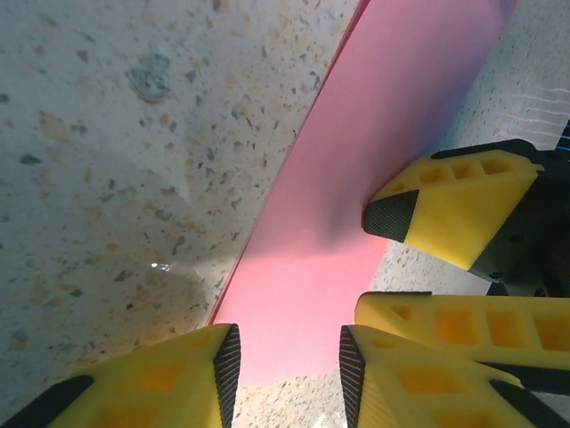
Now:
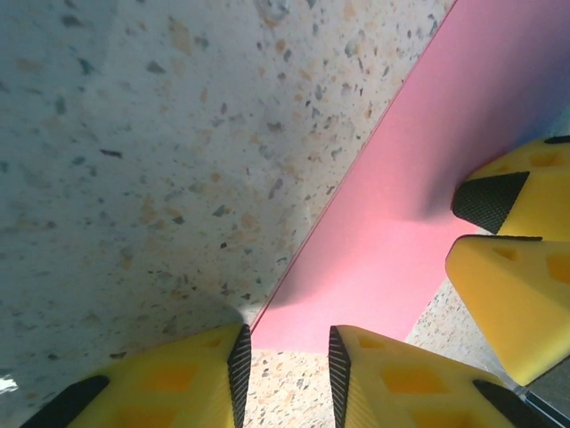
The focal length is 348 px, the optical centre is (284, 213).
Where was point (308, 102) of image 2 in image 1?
[201, 163]
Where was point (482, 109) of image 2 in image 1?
[374, 142]
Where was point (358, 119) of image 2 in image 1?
[254, 169]
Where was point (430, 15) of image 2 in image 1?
[312, 72]
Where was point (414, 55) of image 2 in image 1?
[302, 107]
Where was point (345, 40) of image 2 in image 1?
[230, 105]
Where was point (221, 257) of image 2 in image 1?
[128, 317]
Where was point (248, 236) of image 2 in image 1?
[156, 293]
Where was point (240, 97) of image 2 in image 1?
[127, 171]
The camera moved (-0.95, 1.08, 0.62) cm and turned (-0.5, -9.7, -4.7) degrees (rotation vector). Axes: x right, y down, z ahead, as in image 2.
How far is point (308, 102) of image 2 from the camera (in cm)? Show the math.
Same point in image 1: (201, 163)
Lens distortion: small
Without the rotation = (201, 163) rotated by (0.5, 9.7, 4.7) degrees = (266, 157)
Shift in y = 157 − 102 = 55 px
Pixels from centre = 157 − 213 = -56 px
Depth = (focal length × move down − pixels from centre × move ahead) ÷ shift = (348 × 1.08 − (-56) × 0.62) ÷ 55 = (375.84 − (-34.72)) ÷ 55 = 410.56 ÷ 55 = 7.5 cm
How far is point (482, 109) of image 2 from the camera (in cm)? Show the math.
Same point in image 1: (374, 142)
Lens distortion: small
Without the rotation = (374, 142) rotated by (0.5, 9.7, 4.7) degrees = (447, 145)
Shift in y = 145 − 109 = 36 px
Pixels from centre = 145 − 213 = -68 px
Depth = (focal length × move down − pixels from centre × move ahead) ÷ shift = (348 × 1.08 − (-68) × 0.62) ÷ 36 = (375.84 − (-42.16)) ÷ 36 = 418 ÷ 36 = 11.6 cm
